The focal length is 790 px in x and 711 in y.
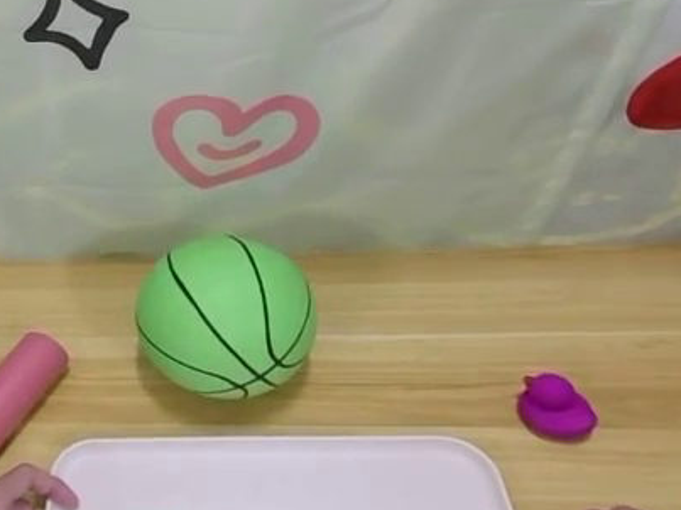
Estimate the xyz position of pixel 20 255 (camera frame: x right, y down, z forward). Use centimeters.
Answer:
(-29.3, 0.3, 70.1)

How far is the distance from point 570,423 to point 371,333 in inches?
5.91

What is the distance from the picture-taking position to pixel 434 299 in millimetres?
714

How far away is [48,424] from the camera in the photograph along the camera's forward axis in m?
0.59

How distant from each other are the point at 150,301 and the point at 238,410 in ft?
0.40

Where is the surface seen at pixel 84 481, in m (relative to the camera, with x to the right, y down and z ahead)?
(-0.179, 0.182, 0.552)

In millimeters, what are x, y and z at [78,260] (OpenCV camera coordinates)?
(-241, 8, 720)

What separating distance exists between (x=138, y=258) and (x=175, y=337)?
205 millimetres

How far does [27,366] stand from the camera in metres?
0.58

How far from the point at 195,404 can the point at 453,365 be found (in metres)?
0.20

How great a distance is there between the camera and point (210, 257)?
1.832 feet

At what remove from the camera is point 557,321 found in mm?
705

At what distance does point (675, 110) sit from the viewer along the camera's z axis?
650mm

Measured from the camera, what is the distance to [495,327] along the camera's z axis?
0.70 meters

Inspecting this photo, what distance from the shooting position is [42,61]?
0.52 meters

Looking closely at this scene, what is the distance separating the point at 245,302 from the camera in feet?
1.78
